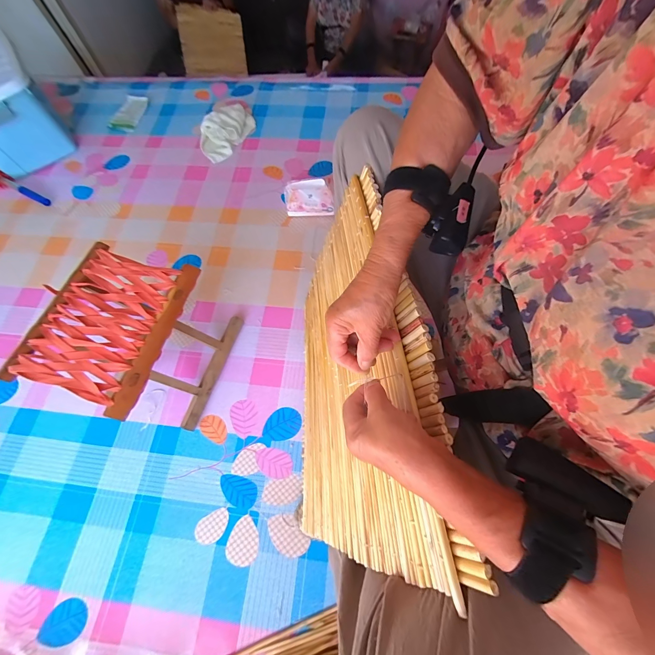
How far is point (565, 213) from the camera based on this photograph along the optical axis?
0.641ft

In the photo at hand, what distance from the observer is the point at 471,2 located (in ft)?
0.742

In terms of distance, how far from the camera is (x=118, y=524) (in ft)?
1.966

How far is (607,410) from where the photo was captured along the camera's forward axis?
183mm

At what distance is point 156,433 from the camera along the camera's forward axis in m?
0.671

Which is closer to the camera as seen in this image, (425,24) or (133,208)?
(133,208)

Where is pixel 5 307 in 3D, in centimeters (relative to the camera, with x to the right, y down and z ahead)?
(-85.8, -5.2, 79.4)

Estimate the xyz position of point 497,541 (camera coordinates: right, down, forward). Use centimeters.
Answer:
(11.0, 13.9, 19.3)

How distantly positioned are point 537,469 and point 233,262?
80.1 cm

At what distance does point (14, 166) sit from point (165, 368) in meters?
0.850

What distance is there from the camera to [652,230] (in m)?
0.149

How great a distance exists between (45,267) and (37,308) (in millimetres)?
140

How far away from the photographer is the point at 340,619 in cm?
32.5

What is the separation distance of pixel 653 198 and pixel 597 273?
0.043 m

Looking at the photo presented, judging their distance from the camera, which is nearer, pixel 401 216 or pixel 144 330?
pixel 401 216

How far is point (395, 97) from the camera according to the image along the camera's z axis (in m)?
1.005

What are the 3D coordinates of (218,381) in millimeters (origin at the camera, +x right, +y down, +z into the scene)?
(-258, 129, 707)

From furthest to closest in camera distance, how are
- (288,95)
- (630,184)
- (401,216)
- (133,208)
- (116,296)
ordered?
1. (288,95)
2. (133,208)
3. (116,296)
4. (401,216)
5. (630,184)

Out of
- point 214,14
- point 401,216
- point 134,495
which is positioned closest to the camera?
point 401,216

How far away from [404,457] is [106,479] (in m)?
0.700

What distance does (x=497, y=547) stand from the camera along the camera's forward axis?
0.632ft

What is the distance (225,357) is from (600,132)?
0.709 meters
